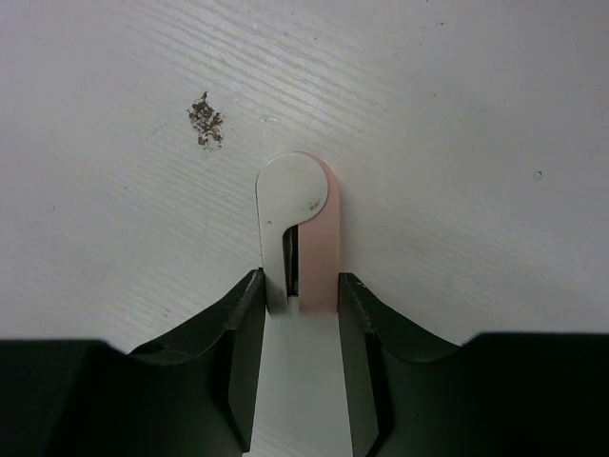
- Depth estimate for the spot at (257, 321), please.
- The depth of the spot at (257, 321) is 12.7 cm.
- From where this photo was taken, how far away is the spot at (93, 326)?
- The spot at (93, 326) sits 17.6 cm from the camera.
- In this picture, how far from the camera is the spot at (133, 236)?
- The spot at (133, 236) appears at a camera distance of 16.8 cm.
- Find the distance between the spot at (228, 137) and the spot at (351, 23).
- The Euclidean distance from the spot at (228, 137) to the spot at (351, 23) measures 6.8 cm.
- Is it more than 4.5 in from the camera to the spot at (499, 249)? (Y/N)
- Y.
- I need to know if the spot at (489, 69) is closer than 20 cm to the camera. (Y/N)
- Y.
